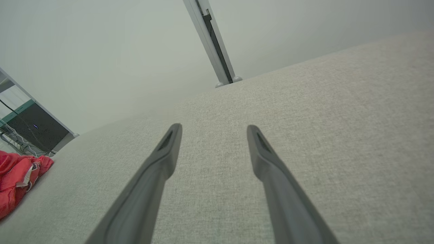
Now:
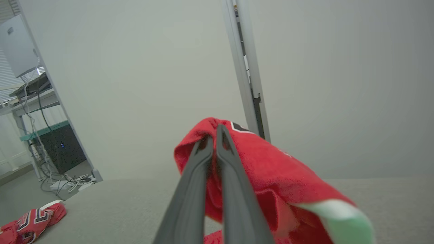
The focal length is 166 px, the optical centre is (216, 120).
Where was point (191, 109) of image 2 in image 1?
[144, 45]
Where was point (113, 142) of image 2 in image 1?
[81, 102]
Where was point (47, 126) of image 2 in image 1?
[12, 110]
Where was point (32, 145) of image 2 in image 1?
[3, 134]
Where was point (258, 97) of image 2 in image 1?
[207, 14]
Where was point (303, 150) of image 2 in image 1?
[260, 61]
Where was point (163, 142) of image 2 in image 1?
[130, 88]
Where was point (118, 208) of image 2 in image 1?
[97, 142]
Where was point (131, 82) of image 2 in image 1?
[70, 30]
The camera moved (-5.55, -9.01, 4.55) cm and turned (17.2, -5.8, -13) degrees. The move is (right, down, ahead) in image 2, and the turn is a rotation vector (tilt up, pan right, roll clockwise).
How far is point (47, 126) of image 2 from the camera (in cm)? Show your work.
Same point in image 1: (12, 110)
Lens distortion: too large to triangulate
Depth by eye ≈ 137.2 cm
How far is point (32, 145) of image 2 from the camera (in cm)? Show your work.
Same point in image 1: (3, 134)
Lens distortion: too large to triangulate
Depth by eye ≈ 143.1 cm
